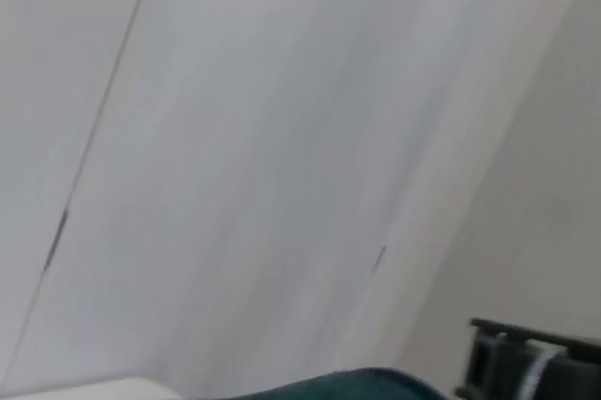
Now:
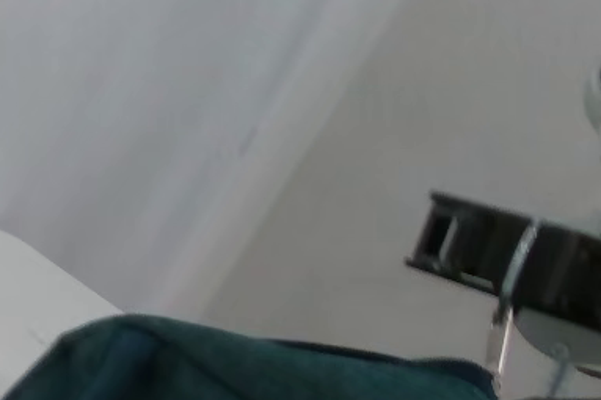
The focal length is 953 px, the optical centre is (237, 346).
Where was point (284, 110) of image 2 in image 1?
[414, 222]
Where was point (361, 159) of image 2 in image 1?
[502, 257]
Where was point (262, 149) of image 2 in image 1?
[397, 263]
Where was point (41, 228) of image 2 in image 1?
[183, 369]
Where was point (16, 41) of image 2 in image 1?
[137, 204]
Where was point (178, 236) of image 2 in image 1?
[322, 358]
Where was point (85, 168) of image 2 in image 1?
[218, 307]
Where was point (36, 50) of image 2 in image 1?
[157, 209]
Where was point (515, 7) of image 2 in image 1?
out of view
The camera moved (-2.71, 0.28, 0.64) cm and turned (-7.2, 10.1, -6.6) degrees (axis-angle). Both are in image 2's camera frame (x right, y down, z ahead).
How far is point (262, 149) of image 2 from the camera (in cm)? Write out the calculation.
Match in image 1: (397, 263)
Lens distortion: small
Without the rotation = (397, 263) rotated by (7.2, -10.1, 6.6) degrees = (244, 152)
Shift in x = 244 - 262 = -18 px
Pixels from centre = 244 - 237 = 7 px
Depth = (focal length · move right - pixels from centre · move ahead) / shift = (953 · (-2.71) - 7 · 0.64) / (-18) = (-2582.63 - 4.48) / (-18) = -2587.11 / (-18) = 143.7 cm
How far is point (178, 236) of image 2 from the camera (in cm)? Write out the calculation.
Match in image 1: (322, 358)
Lens distortion: small
Without the rotation = (322, 358) rotated by (7.2, -10.1, 6.6) degrees = (159, 238)
Shift in x = 159 - 178 = -19 px
Pixels from centre = 159 - 237 = -78 px
Depth = (focal length · move right - pixels from centre · move ahead) / shift = (953 · (-2.71) - (-78) · 0.64) / (-19) = (-2582.63 - (-49.92)) / (-19) = -2532.71 / (-19) = 133.3 cm
